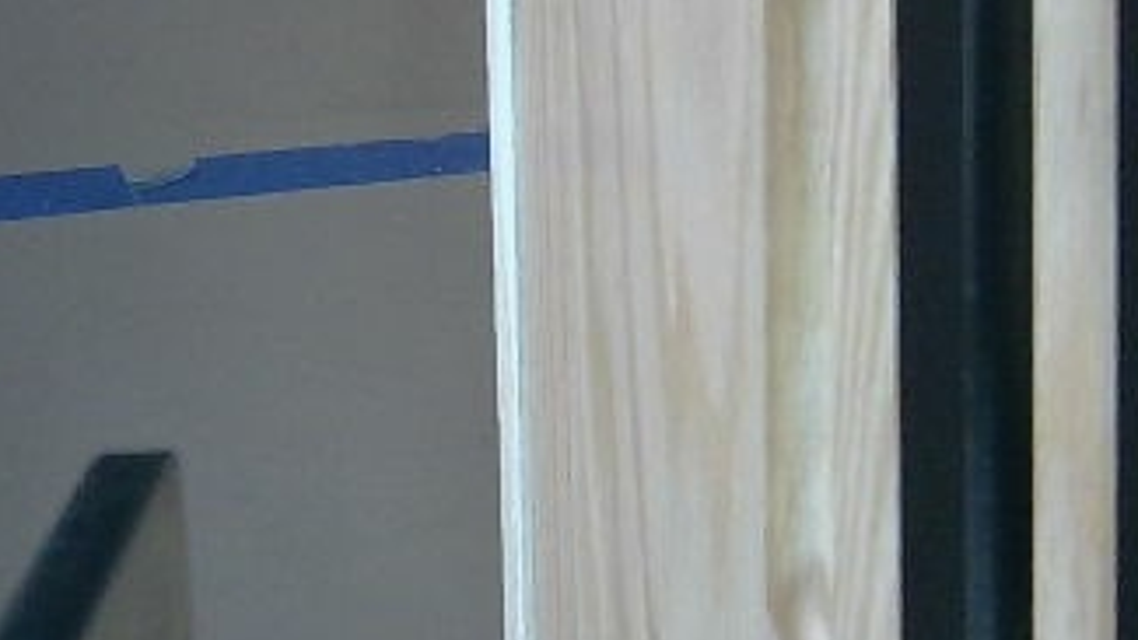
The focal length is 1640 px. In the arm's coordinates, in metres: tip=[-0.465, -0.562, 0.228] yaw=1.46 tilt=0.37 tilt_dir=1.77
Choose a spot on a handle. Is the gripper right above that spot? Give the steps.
Handle: at (964, 320)
Going straight down, the gripper lands at: (290, 190)
Error right in the picture: about 0.015 m
Error up in the picture: about 0.022 m (measured in the arm's xy plane; from this camera angle, the point appears below the landing spot)
Picture right, in the arm's axes = (cos(yaw), sin(yaw)) = (cos(1.46), sin(1.46)) = (0.111, 0.994)
Picture up, in the arm's axes = (-sin(yaw), cos(yaw)) = (-0.994, 0.111)
Move = error right * picture right + error up * picture up = 0.015 * (0.111, 0.994) + 0.022 * (-0.994, 0.111) = (-0.020, 0.017) m
Target = tip + move = (-0.465, -0.562) + (-0.020, 0.017) = (-0.485, -0.545) m
Distance to move = sqrt((-0.020)^2 + 0.017^2) = 0.026 m
Lined up (within 0.02 m)? 0.026 >= 0.02, so no
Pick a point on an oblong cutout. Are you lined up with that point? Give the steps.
Oblong cutout: at (796, 285)
Going straight down, the gripper lands at: (290, 190)
Error right in the picture: about 0.053 m
Error up in the picture: about 0.001 m
Picture right, in the arm's axes = (cos(yaw), sin(yaw)) = (cos(1.46), sin(1.46)) = (0.111, 0.994)
Picture up, in the arm's axes = (-sin(yaw), cos(yaw)) = (-0.994, 0.111)
Move = error right * picture right + error up * picture up = 0.053 * (0.111, 0.994) + 0.001 * (-0.994, 0.111) = (0.005, 0.053) m
Target = tip + move = (-0.465, -0.562) + (0.005, 0.053) = (-0.460, -0.509) m
Distance to move = sqrt(0.005^2 + 0.053^2) = 0.053 m
Lined up (within 0.02 m)? 0.053 >= 0.02, so no
